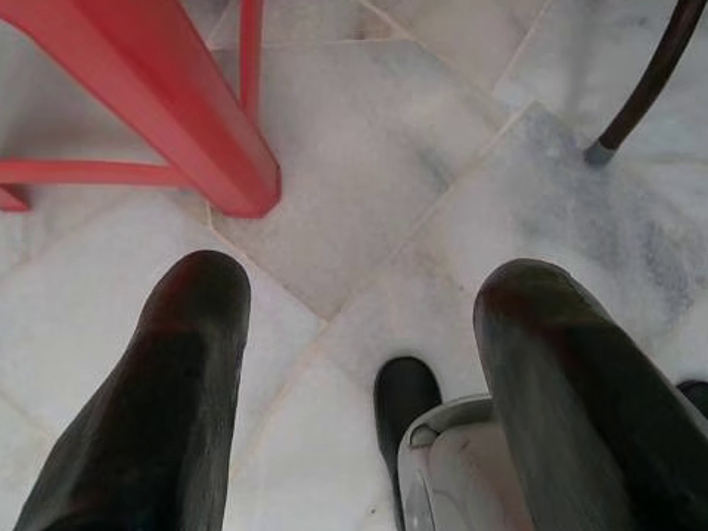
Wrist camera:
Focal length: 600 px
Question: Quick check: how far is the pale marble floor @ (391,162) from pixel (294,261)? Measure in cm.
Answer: 15.4

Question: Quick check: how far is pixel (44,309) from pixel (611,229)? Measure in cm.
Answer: 63.1

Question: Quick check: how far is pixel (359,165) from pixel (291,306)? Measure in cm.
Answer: 17.3

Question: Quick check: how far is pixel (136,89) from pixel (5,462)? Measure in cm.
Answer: 49.4

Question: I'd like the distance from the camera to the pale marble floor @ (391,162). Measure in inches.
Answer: 26.2

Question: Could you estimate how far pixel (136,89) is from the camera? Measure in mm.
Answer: 363

